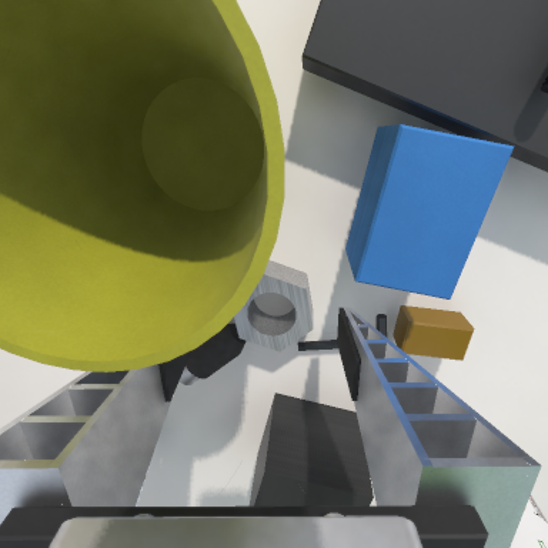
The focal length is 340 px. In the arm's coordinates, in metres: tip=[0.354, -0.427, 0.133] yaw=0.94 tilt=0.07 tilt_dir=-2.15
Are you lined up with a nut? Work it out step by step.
Nut: pixel (277, 326)
Where the gripper would land: (274, 288)
Gap right in the image ~ 0.003 m
Gap up in the image ~ -0.016 m
Image right, in the arm's axes = (cos(yaw), sin(yaw)) = (cos(0.94), sin(0.94)) = (0.590, 0.808)
Image up, in the arm's axes = (-sin(yaw), cos(yaw)) = (-0.808, 0.590)
Move = gap right * image right + gap up * image up = 0.003 * (0.590, 0.808) + (-0.016) * (-0.808, 0.590) = (0.015, -0.007) m
Target = tip + move = (0.354, -0.427) + (0.015, -0.007) = (0.369, -0.434) m
Distance to move = sqrt(0.015**2 + (-0.007)**2) = 0.017 m
Lined up (within 0.02 m)? 0.017 < 0.02, so yes
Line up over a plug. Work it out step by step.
Plug: pixel (213, 354)
Where the gripper would land: (274, 288)
Gap right in the image ~ -0.031 m
Gap up in the image ~ -0.030 m
Image right, in the arm's axes = (cos(yaw), sin(yaw)) = (cos(0.94), sin(0.94)) = (0.590, 0.808)
Image up, in the arm's axes = (-sin(yaw), cos(yaw)) = (-0.808, 0.590)
Move = gap right * image right + gap up * image up = -0.031 * (0.590, 0.808) + (-0.030) * (-0.808, 0.590) = (0.006, -0.043) m
Target = tip + move = (0.354, -0.427) + (0.006, -0.043) = (0.360, -0.470) m
Distance to move = sqrt(0.006**2 + (-0.043)**2) = 0.043 m
Lined up before moving (within 0.02 m)? 0.043 >= 0.02, so no
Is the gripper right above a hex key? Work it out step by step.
Hex key: pixel (331, 343)
Where the gripper would land: (274, 288)
Gap right in the image ~ 0.032 m
Gap up in the image ~ -0.031 m
Image right, in the arm's axes = (cos(yaw), sin(yaw)) = (cos(0.94), sin(0.94)) = (0.590, 0.808)
Image up, in the arm's axes = (-sin(yaw), cos(yaw)) = (-0.808, 0.590)
Move = gap right * image right + gap up * image up = 0.032 * (0.590, 0.808) + (-0.031) * (-0.808, 0.590) = (0.044, 0.008) m
Target = tip + move = (0.354, -0.427) + (0.044, 0.008) = (0.398, -0.419) m
Distance to move = sqrt(0.044**2 + 0.008**2) = 0.045 m
Lined up (within 0.02 m)? 0.045 >= 0.02, so no
